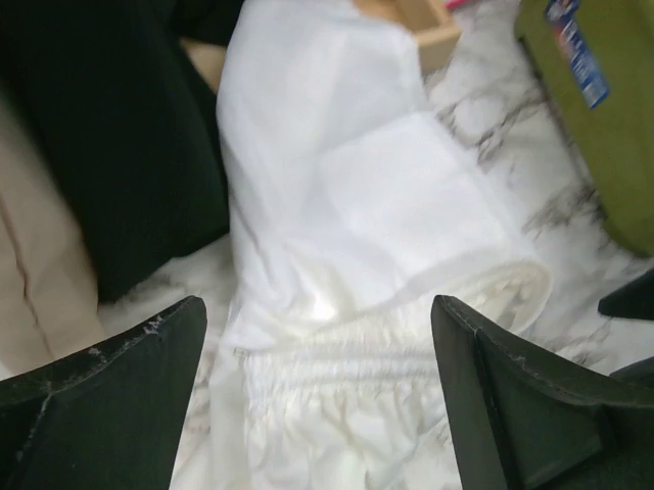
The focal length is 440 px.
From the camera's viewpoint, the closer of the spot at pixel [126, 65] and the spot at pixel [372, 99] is the spot at pixel [126, 65].
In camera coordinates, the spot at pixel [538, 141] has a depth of 48.1 centimetres.
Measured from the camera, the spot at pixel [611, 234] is 45.2 centimetres away.
